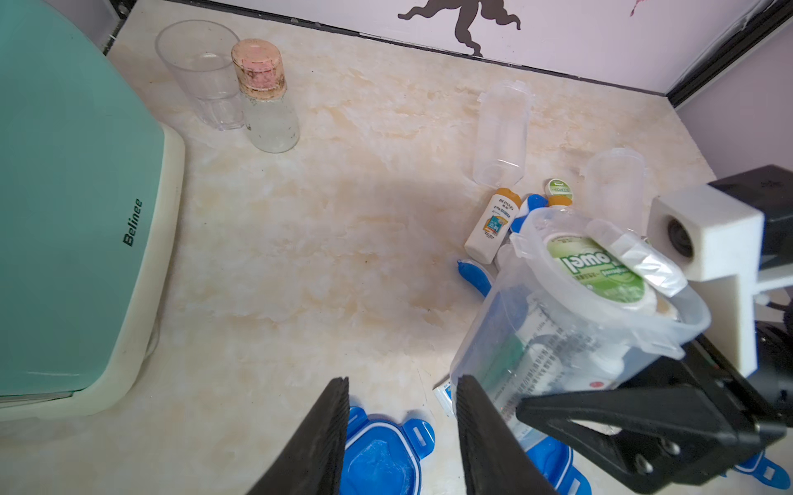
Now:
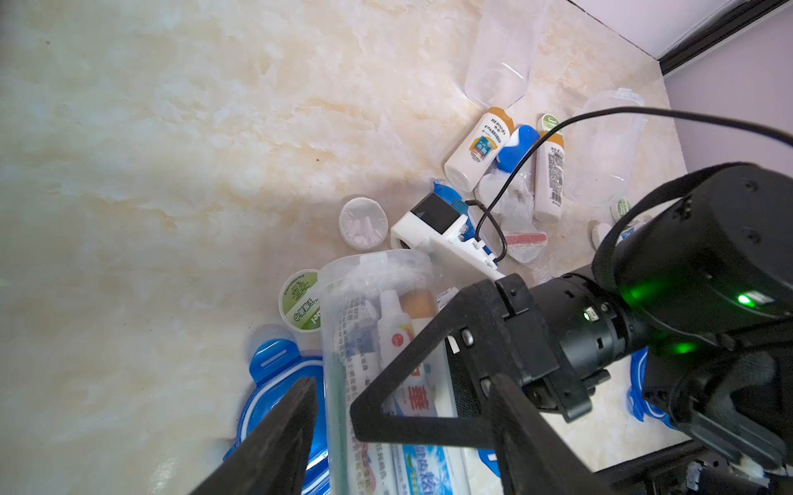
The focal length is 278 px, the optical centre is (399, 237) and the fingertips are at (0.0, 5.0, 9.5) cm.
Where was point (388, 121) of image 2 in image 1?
[415, 220]
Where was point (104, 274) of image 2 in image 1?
[239, 367]
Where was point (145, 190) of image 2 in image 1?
[259, 306]
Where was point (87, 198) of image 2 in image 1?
[228, 317]
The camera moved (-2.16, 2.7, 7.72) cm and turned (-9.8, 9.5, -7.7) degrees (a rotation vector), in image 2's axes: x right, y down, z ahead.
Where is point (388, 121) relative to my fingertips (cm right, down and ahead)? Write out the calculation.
Same point in image 1: (415, 220)
Lens distortion: small, but non-square pixels can throw off triangulation
Depth ≈ 29.5 cm
Right of the camera ≈ -1.2 cm
Down from the camera ≈ -11.5 cm
From the fingertips = (right, down, depth) - fingertips = (-1.2, -11.5, 29.5) - (0.0, 5.0, 9.5) = (-1.2, -16.5, 20.0) cm
Between the fingers? no
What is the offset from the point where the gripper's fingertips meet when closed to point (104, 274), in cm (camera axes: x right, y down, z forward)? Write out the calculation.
Same point in image 1: (239, 367)
Lens distortion: small
Without the rotation = (239, 367) rotated by (9.8, -9.5, 7.7) degrees = (168, 298)
Disparity in x = 168 - 104 = 64 px
Pixels from centre = 168 - 399 = -231 px
Depth = (focal length · move right - pixels from centre · move ahead) / disparity = (278 · (-2.16) - (-231) · 7.72) / 64 = (-600.48 - (-1783.32)) / 64 = 1182.84 / 64 = 18.5 cm
Right of the camera ≈ -19.8 cm
Down from the camera ≈ 2.3 cm
From the fingertips = (right, down, depth) - fingertips = (-19.8, 2.3, 18.5) - (0.0, 5.0, 9.5) = (-19.8, -2.7, 9.0) cm
Between the fingers? no
